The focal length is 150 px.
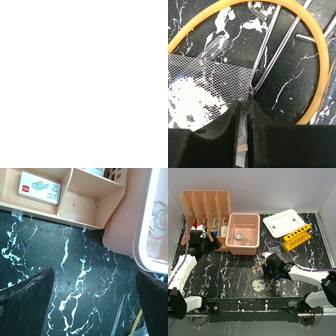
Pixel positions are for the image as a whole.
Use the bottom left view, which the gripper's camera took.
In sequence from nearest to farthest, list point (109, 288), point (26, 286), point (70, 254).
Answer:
point (26, 286)
point (70, 254)
point (109, 288)

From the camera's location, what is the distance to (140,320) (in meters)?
0.368

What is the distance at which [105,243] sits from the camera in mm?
290

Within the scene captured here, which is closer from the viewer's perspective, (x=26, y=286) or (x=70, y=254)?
(x=26, y=286)

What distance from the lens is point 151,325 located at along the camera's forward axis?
0.336ft

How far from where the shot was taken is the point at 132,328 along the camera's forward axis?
1.176ft

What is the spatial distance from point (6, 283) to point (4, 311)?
205 millimetres

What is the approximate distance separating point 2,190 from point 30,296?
0.173 m

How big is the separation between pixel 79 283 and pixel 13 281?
11.6 cm

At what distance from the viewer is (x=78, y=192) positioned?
27.9 cm

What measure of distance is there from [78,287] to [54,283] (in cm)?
4.9

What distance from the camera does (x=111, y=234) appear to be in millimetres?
261

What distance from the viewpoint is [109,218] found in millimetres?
275

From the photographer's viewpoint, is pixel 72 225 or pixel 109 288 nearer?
pixel 72 225

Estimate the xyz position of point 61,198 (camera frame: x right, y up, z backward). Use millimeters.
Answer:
(-32, 78, -224)

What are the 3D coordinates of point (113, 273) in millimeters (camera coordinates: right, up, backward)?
(65, -47, -329)

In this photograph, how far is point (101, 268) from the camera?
0.318m
